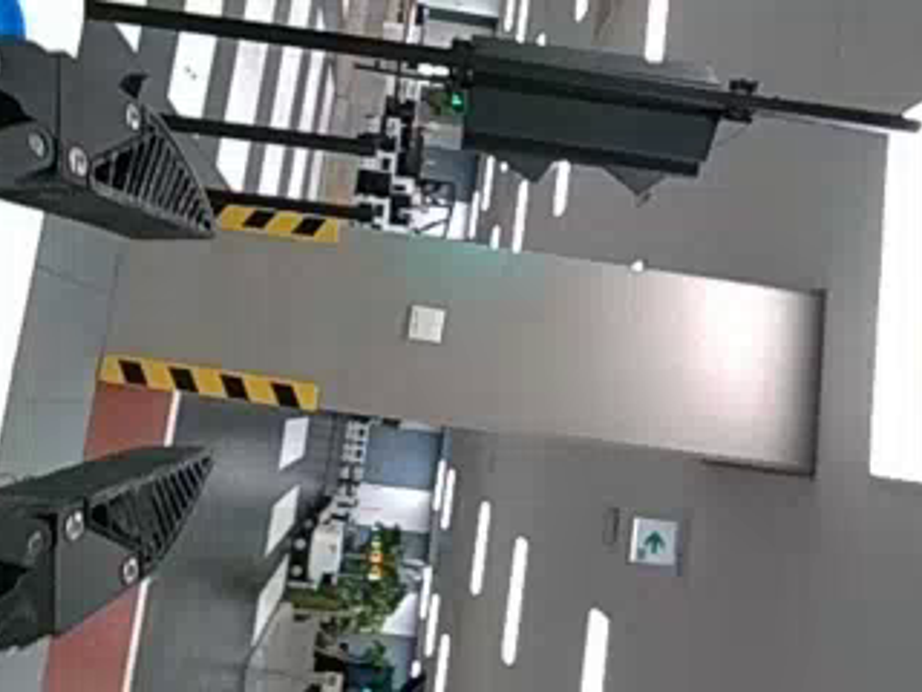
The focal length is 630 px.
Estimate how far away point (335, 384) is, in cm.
226.4
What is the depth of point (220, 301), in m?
2.270
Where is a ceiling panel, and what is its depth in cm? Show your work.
Position in the image: (917, 289)
Edge pixels: (906, 479), (921, 102)
Apparent size = √((921 − 906)² + (479 − 102)²) = 377 px
True size ≈ 123.3 cm
Depth = focal length × true size ÷ apparent size = 630 × 123.3 ÷ 377 = 206.0 cm
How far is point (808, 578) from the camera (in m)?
2.278
